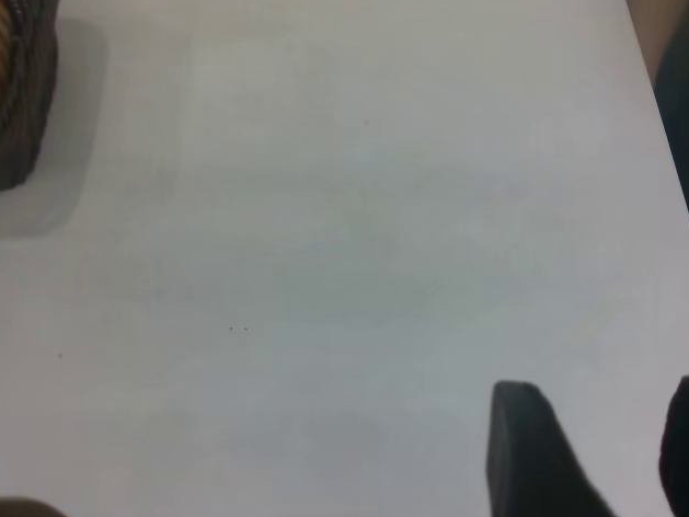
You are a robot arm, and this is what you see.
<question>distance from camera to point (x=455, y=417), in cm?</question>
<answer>42.2 cm</answer>
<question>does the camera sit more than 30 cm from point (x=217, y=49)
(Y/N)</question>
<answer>Y</answer>
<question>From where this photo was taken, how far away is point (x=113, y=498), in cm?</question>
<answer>38.7 cm</answer>
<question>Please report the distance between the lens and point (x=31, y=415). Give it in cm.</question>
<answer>40.5 cm</answer>
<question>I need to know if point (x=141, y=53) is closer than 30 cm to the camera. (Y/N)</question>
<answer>N</answer>
